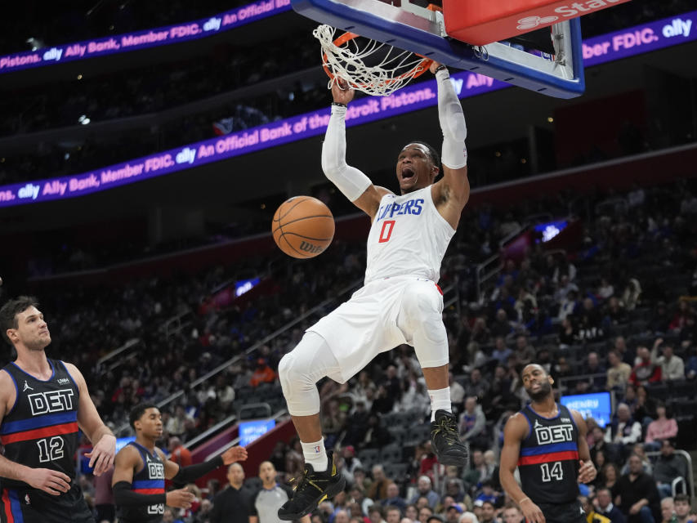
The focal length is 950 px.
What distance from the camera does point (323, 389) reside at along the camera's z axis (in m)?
16.9

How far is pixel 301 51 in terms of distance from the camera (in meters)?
26.5

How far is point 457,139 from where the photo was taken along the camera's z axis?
552 centimetres

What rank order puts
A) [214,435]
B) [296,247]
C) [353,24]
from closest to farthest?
[353,24] < [296,247] < [214,435]

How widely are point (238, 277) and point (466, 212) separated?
23.1 feet

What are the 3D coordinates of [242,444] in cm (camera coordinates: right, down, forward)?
(-195, 337, 1754)

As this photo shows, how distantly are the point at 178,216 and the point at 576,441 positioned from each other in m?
24.7

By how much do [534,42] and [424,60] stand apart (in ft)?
2.23

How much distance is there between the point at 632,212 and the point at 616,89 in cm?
472

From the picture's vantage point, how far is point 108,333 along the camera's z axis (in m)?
25.9

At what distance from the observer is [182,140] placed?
26.0 m

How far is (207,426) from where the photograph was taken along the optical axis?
18.8 m

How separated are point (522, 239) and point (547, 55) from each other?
1422cm

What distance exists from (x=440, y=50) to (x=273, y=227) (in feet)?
5.82

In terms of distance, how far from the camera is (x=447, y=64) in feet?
17.7

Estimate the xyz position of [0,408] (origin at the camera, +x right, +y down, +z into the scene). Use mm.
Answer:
(-1916, 807, 5281)

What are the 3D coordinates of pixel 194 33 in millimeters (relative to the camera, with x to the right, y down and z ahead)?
(-4757, -7036, 29448)

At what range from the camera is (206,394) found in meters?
19.5

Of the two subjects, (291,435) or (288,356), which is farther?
(291,435)

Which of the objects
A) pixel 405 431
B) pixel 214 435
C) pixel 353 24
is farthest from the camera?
pixel 214 435

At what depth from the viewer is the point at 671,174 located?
2005cm

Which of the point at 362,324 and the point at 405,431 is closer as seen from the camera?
the point at 362,324

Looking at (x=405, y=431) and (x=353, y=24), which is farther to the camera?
(x=405, y=431)
